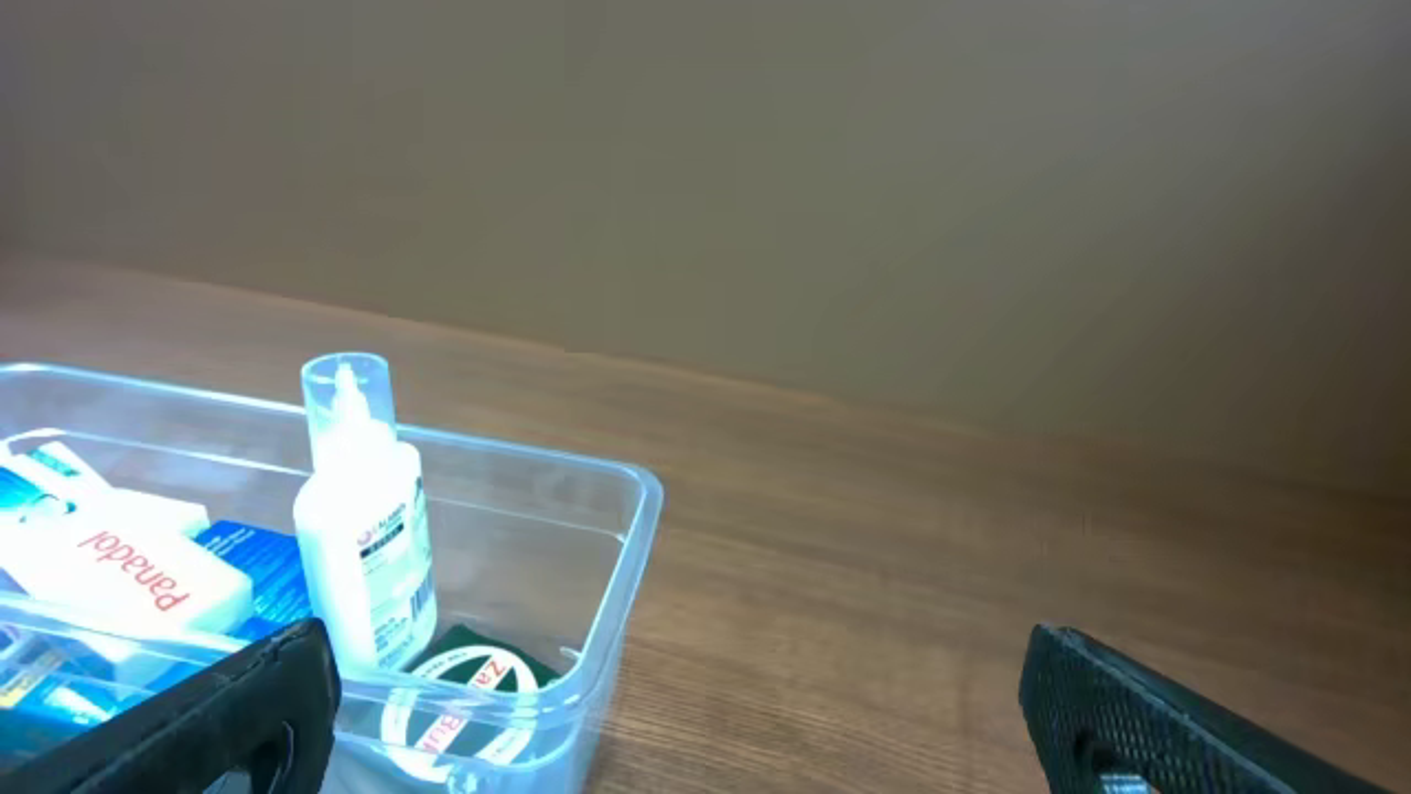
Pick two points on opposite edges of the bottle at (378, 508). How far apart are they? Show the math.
True size ≈ 4.8 cm
Edge pixels: (296, 518), (423, 504)
Size in pixels = √((423 − 296)² + (518 − 504)²) = 128 px
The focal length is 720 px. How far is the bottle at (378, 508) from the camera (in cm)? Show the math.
Distance = focal length × true size ÷ size in pixels = 720 × 4.8 ÷ 128 = 27.0 cm
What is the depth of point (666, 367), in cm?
63.6
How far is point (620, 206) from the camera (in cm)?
57.9
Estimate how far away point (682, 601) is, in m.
0.376
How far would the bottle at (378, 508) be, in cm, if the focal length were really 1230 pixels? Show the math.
Distance = focal length × true size ÷ size in pixels = 1230 × 4.8 ÷ 128 = 46.1 cm
